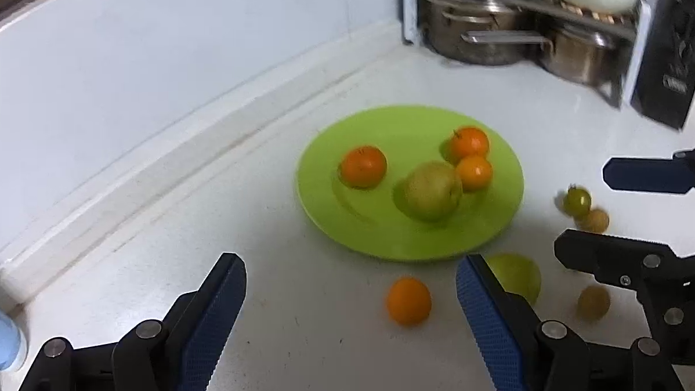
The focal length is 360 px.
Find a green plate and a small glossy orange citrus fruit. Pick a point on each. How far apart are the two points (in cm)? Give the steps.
Green plate: at (411, 134), depth ≈ 40.4 cm
Small glossy orange citrus fruit: at (475, 173), depth ≈ 31.2 cm
Gap in the image plane ≈ 6.2 cm
Depth gap = 40.4 - 31.2 = 9.2 cm
Distance = √(gap in the image plane² + depth gap²) = √(6.2² + 9.2²) = 11.1 cm
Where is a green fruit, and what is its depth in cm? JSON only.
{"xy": [517, 273], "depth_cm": 21.0}
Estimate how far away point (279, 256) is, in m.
0.30
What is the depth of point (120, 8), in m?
0.27
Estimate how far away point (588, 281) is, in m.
0.24
